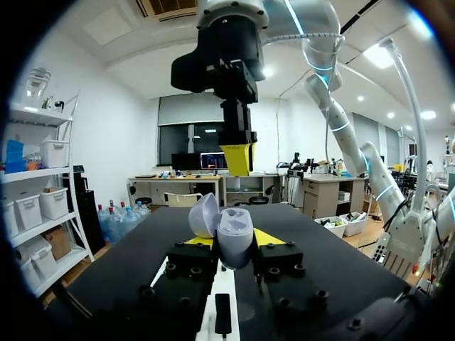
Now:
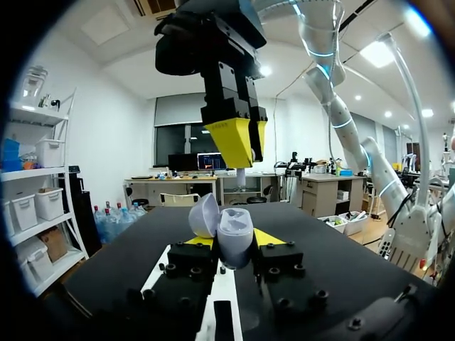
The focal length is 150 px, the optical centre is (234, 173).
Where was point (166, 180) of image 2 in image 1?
[169, 179]
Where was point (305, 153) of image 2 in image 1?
[307, 154]
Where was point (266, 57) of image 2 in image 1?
[269, 58]
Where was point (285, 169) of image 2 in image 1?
[287, 169]
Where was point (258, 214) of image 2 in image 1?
[258, 214]
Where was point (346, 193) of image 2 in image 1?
[347, 194]
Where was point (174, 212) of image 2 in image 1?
[178, 212]
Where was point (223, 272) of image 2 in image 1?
[223, 269]
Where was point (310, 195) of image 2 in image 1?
[311, 196]
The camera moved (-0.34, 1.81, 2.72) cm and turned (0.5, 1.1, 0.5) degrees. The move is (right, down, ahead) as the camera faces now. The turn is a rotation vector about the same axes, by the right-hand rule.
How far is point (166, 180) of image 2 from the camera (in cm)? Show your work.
Same point in image 1: (169, 179)
Lens distortion: too large to triangulate
Estimated depth ≈ 215.3 cm
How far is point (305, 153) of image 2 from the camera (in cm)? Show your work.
Same point in image 1: (307, 154)
Lens distortion: too large to triangulate
Estimated depth ≈ 291.0 cm
